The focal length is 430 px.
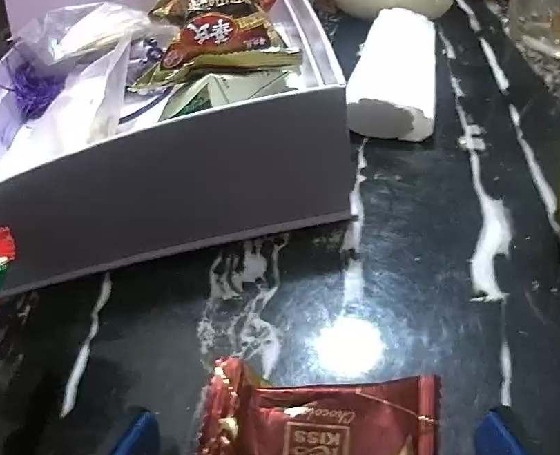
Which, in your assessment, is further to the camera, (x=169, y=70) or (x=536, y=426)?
(x=169, y=70)

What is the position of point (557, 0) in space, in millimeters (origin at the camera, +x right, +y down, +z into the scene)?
(182, -166, 216)

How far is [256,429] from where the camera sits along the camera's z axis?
0.105m

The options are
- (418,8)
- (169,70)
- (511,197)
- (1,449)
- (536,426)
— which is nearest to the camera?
(536,426)

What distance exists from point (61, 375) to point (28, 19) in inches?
11.51

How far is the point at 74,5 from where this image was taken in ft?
0.901

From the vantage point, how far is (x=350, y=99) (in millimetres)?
189

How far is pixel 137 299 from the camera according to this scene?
0.514 feet

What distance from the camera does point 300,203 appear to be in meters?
0.158

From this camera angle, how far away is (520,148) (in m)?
0.182

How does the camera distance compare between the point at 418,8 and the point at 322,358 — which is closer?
the point at 322,358

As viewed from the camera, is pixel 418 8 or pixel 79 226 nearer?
pixel 79 226

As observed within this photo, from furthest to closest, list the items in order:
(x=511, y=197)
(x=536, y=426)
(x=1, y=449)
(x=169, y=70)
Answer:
(x=169, y=70)
(x=511, y=197)
(x=1, y=449)
(x=536, y=426)

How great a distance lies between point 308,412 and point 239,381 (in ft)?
0.071

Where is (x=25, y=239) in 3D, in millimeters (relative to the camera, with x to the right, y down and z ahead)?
(-103, 1, 150)

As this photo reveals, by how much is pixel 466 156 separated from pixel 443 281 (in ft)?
0.239

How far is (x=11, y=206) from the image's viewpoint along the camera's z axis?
5.43 inches

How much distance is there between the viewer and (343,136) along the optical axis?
138mm

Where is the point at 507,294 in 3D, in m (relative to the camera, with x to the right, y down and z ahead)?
(0.079, 0.022, 0.132)

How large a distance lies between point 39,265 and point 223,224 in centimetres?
8.3

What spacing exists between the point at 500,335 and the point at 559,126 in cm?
14.0

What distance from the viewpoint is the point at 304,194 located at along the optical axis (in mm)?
155

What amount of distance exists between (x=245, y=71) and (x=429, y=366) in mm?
166
